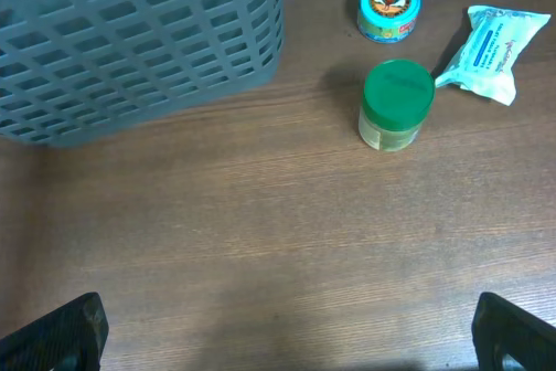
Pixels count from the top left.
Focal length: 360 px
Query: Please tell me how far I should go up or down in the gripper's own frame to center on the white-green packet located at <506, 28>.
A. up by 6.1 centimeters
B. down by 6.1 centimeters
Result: A.
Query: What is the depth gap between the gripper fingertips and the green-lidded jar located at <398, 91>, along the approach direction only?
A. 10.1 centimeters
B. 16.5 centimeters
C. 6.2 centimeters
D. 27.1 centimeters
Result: D.
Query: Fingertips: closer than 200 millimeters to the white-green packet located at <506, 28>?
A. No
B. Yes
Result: A.
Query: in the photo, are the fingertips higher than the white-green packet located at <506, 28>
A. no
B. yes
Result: A.
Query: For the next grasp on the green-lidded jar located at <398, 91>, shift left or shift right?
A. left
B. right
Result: B.
